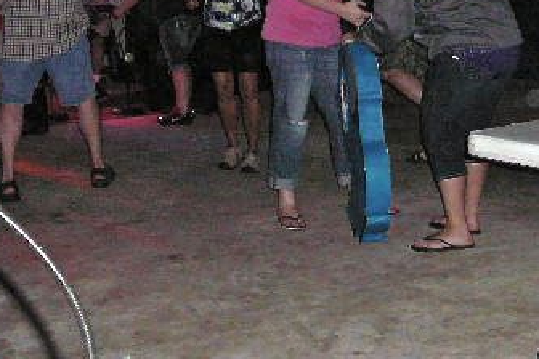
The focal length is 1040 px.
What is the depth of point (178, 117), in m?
7.364
